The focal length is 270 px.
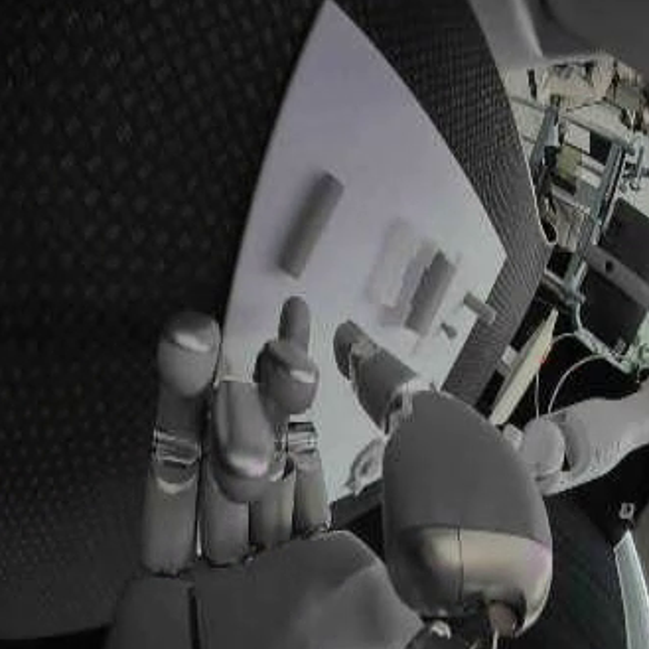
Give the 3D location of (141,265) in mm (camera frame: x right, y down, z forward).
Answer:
(-91, -27, 115)

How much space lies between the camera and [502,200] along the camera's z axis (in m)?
0.286

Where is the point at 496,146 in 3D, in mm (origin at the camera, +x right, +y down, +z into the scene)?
(180, -161, 233)

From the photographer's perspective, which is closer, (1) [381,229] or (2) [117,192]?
(2) [117,192]

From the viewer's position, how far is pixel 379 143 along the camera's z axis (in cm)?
15.9

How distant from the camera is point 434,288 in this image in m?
0.214

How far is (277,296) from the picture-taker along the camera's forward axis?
16.7 centimetres

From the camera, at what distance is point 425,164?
0.618 ft

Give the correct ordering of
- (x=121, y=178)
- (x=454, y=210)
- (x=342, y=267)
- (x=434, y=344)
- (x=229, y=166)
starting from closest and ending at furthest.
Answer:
(x=121, y=178)
(x=229, y=166)
(x=342, y=267)
(x=454, y=210)
(x=434, y=344)

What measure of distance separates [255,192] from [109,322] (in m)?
0.094

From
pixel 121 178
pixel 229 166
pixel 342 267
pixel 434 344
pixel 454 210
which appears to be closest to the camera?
pixel 121 178

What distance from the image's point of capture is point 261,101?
0.385 feet

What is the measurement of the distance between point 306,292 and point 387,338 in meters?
0.110

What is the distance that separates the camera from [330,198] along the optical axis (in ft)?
0.451

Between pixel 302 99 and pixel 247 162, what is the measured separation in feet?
0.127

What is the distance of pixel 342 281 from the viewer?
7.60 inches

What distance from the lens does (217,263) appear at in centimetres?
14.1

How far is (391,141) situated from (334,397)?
0.588 feet

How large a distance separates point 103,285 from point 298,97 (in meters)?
0.122

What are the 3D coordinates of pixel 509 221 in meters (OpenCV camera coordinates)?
(0.265, -0.130, 0.325)

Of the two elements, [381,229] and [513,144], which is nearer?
[381,229]

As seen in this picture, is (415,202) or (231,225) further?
(415,202)

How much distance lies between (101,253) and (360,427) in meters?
0.283
